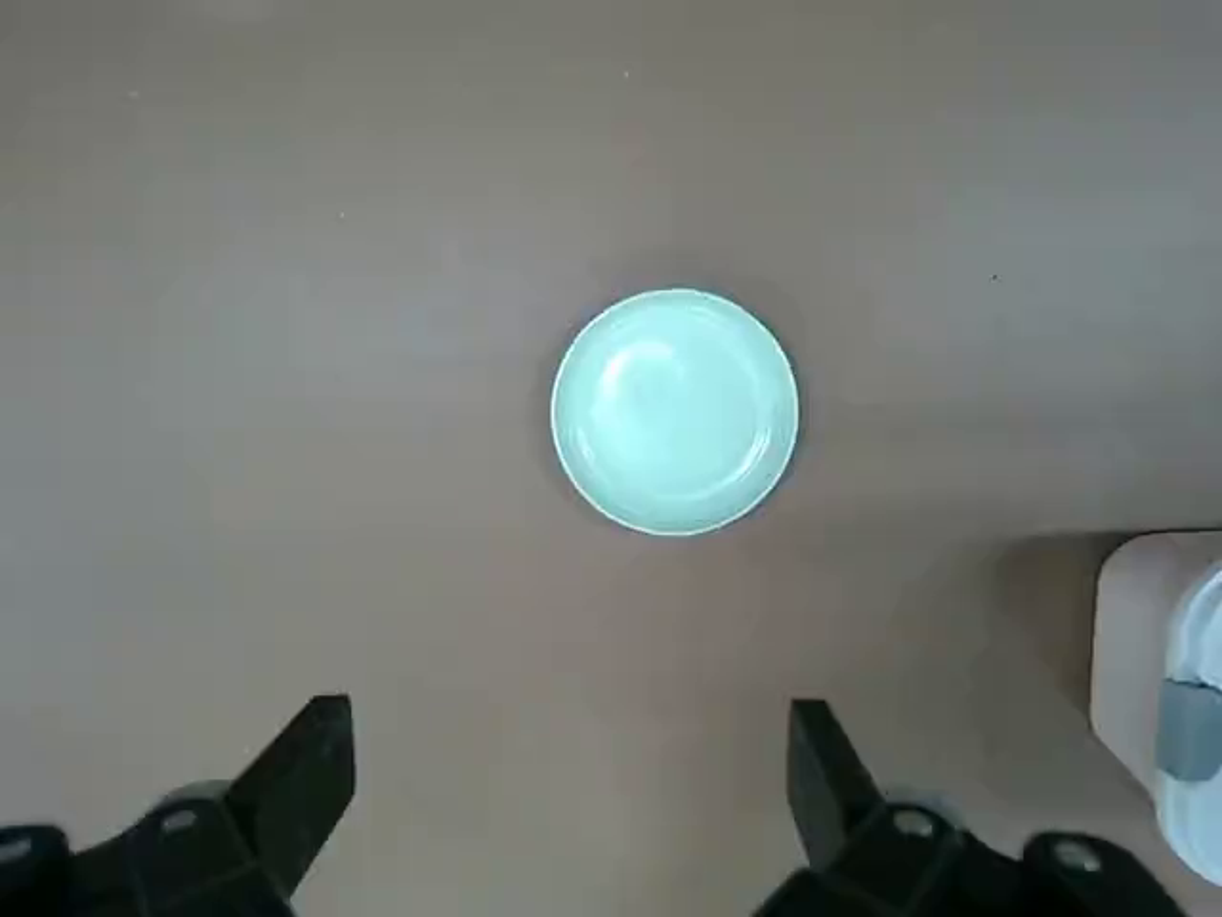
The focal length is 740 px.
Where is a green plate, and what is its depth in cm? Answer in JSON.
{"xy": [676, 390], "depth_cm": 61.1}
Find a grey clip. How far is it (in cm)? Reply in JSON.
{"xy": [1190, 711], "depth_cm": 47.3}
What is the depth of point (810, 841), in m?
0.120
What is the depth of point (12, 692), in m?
0.697
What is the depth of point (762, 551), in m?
0.633
